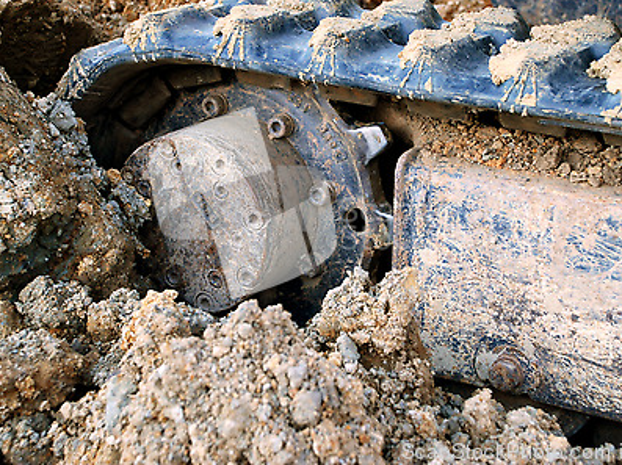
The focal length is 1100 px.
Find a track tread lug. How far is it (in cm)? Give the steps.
Position in the image: (317, 5)
Opposite edges: (270, 3), (362, 10)
Apparent size = sqrt((362 - 270)^2 + (10 - 3)^2) = 92 px
Actual size: about 9.0 cm
Depth = focal length * actual size / apparent size = 1100 * 9.0 / 92 = 107.6 cm
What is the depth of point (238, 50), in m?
0.971
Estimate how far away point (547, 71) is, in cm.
85.9
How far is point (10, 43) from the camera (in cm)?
118.5
